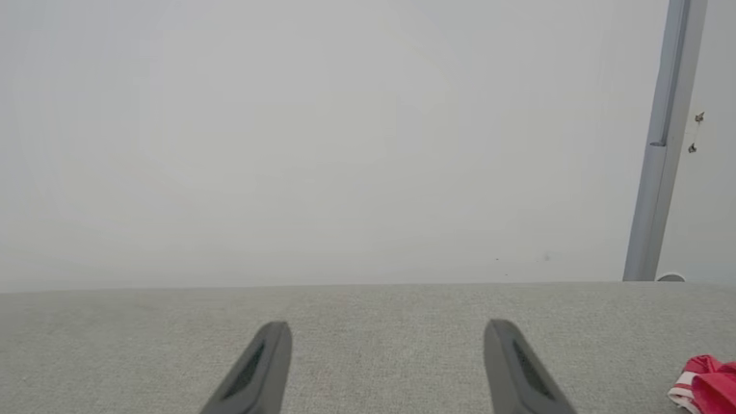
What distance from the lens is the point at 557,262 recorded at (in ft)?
2.108

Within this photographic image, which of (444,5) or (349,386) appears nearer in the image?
(349,386)

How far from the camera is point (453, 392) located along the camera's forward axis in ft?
1.020

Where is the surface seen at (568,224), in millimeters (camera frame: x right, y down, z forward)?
(264, 24, 623)

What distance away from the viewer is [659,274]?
659 mm

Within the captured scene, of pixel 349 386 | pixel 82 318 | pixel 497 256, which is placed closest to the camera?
pixel 349 386

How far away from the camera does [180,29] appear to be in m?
0.559

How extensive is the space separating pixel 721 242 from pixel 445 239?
38.4 centimetres

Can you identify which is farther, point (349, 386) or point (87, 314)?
point (87, 314)

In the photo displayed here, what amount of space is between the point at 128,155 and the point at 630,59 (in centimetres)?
61.5

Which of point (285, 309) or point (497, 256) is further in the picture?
point (497, 256)

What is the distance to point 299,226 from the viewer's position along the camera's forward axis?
25.50 inches

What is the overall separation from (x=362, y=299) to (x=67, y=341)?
271 mm

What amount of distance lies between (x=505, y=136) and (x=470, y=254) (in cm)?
16.5

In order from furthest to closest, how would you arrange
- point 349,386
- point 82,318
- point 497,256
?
point 497,256 > point 82,318 > point 349,386

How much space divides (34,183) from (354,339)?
0.520 meters

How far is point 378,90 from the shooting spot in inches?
22.94

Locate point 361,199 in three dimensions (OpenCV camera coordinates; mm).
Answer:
(-8, -9, 631)

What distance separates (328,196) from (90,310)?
0.301m

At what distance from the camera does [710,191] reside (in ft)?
2.033

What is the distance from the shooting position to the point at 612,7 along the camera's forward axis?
20.98 inches

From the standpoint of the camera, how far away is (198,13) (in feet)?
1.809

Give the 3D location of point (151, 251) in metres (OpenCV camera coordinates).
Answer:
(-0.303, 0.063, 0.669)
